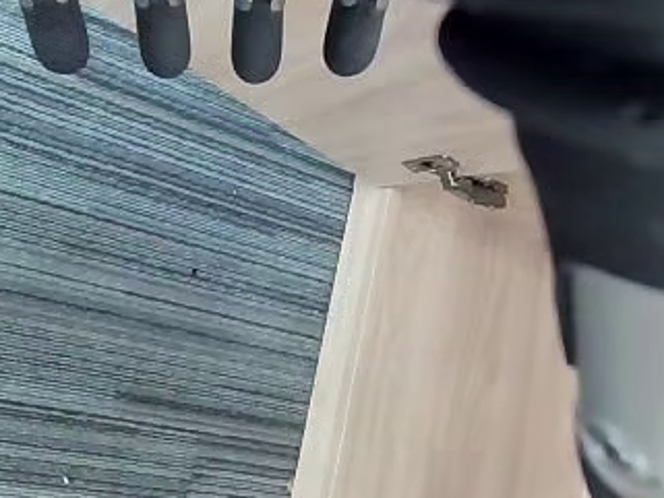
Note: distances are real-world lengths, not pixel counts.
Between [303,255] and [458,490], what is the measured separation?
301 millimetres

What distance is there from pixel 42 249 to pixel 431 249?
0.413 meters

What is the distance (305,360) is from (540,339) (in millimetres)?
289

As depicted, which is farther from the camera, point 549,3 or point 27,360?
point 27,360

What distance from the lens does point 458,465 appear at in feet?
2.454

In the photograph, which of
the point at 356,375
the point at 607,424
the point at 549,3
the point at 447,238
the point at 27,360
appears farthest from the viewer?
the point at 447,238

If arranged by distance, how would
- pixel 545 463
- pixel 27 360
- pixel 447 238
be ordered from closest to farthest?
1. pixel 27 360
2. pixel 447 238
3. pixel 545 463

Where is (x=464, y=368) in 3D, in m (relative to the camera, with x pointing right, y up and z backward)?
(0.143, -0.130, -0.753)

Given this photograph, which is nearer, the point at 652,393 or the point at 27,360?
the point at 652,393

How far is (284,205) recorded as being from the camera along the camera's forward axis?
2.324 ft

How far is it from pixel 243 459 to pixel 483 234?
0.367 meters

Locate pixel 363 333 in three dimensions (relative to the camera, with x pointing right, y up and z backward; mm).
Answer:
(30, -86, -685)

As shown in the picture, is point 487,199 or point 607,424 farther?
point 487,199

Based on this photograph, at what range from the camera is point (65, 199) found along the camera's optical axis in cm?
57.4

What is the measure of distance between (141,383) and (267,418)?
0.150 metres

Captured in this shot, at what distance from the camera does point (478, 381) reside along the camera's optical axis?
30.08 inches

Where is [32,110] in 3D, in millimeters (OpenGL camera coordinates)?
(-284, 130, -554)

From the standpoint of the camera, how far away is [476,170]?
58.7 centimetres

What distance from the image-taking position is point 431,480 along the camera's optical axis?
0.729 m

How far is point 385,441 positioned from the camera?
2.298 feet

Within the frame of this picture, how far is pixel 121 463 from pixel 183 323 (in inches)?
5.63

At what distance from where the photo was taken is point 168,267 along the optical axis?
634 mm

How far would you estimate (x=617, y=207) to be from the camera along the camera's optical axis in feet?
0.167
